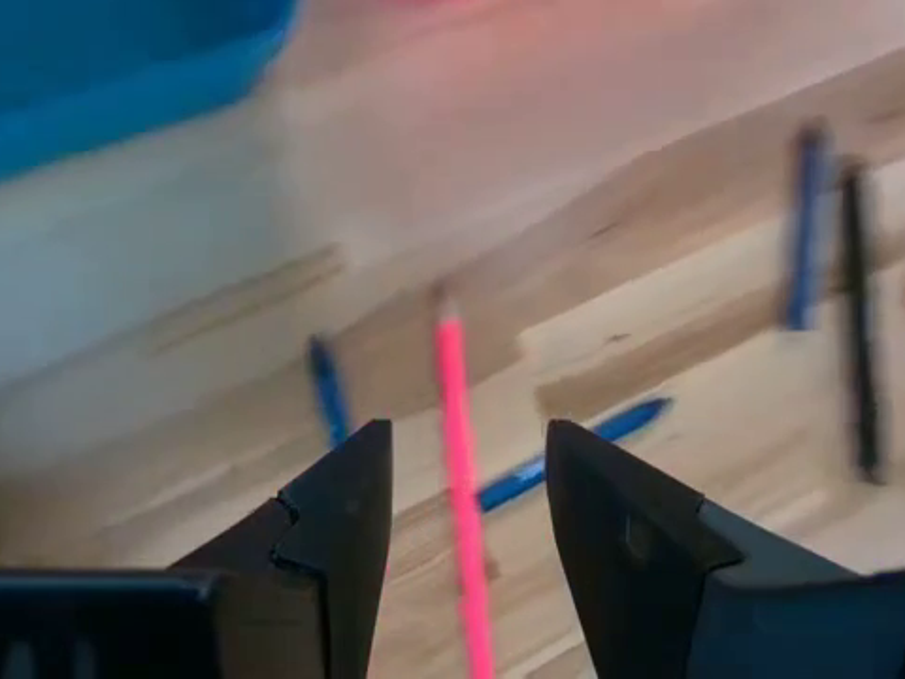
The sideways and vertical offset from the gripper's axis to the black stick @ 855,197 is 17.5 centimeters right and 2.6 centimeters up.
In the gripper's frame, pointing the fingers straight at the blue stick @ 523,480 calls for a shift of 2.7 centimeters right and 7.4 centimeters down.
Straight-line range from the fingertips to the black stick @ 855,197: 24.6 centimeters.
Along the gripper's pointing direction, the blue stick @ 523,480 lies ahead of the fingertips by 10.8 centimeters.
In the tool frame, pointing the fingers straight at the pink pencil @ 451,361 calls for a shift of 0.1 centimeters left and 2.7 centimeters down.
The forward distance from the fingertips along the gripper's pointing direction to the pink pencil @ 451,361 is 11.2 centimeters.
